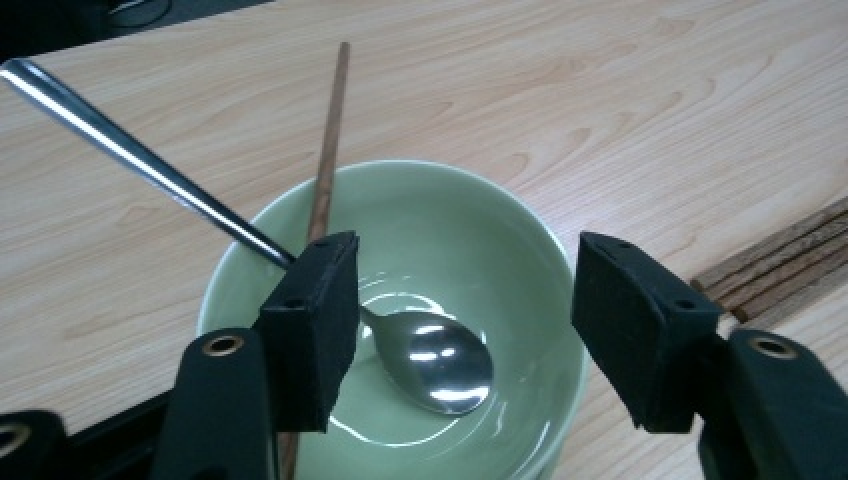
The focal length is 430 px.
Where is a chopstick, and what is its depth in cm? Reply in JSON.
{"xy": [765, 285], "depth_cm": 21.5}
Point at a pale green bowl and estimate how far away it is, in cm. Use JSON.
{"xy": [463, 257], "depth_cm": 18.6}
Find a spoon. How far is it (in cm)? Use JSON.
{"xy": [435, 355], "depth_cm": 16.5}
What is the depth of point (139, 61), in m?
0.307
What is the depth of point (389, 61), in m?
0.315
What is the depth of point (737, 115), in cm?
29.3
